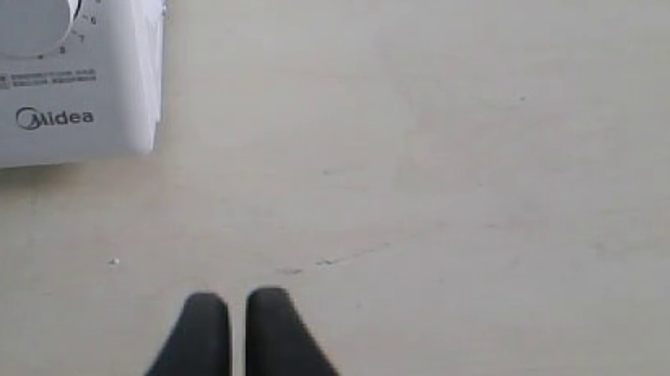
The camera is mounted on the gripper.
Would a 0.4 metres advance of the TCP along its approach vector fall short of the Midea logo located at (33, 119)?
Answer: no
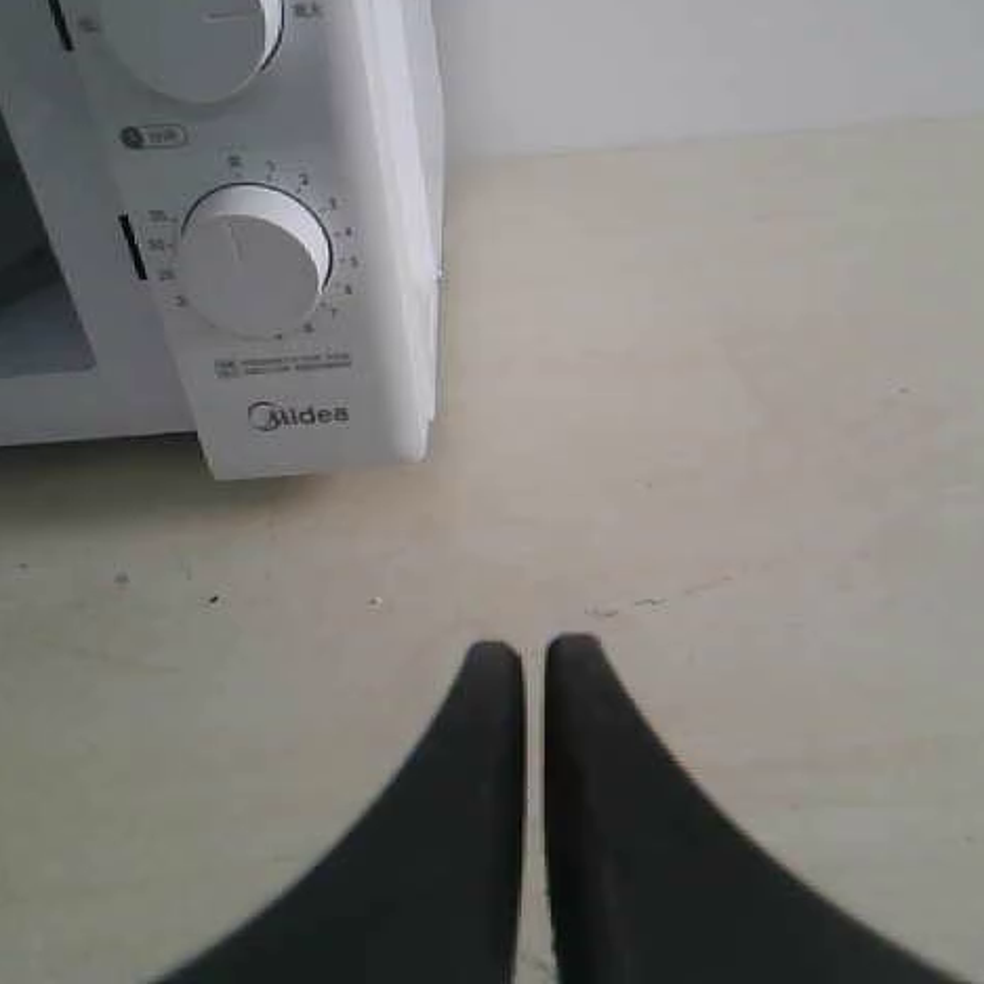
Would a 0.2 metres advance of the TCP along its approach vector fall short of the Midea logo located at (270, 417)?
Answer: yes
